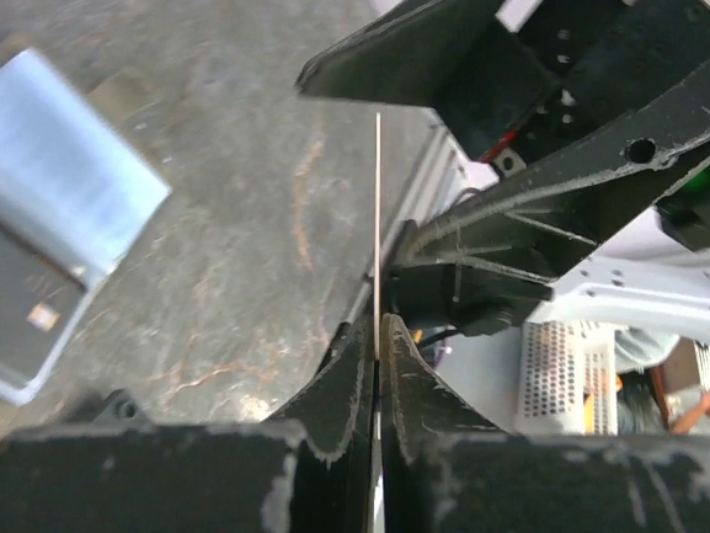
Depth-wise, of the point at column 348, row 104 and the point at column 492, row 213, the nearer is the point at column 492, row 213.
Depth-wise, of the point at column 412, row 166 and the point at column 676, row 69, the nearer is the point at column 676, row 69.
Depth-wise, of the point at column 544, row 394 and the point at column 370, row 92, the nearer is the point at column 370, row 92.
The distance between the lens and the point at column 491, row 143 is 23 centimetres.
